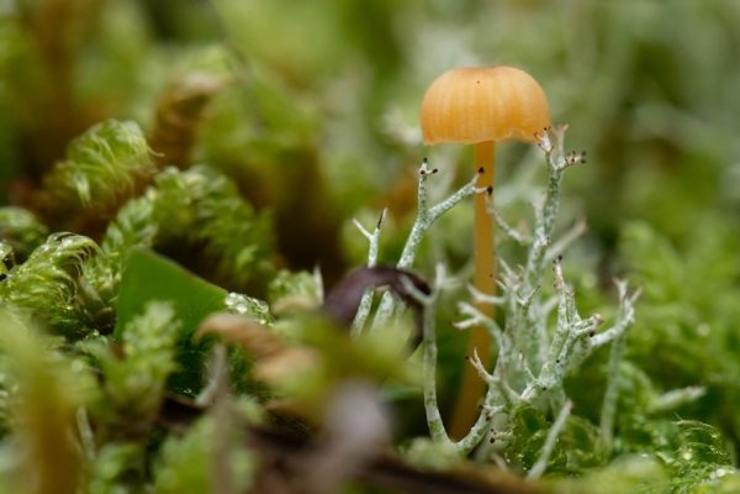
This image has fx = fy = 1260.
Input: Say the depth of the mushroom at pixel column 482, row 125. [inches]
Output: 3.3 in.
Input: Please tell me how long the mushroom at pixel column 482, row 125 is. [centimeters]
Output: 2.5 cm.
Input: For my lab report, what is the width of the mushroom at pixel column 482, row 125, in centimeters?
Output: 0.7 cm.
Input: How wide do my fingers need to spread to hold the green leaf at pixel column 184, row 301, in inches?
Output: 0.3 in.
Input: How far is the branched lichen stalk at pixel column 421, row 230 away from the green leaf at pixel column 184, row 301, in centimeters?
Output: 1.7 cm.
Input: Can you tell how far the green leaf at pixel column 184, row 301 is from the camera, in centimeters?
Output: 8.6 cm.
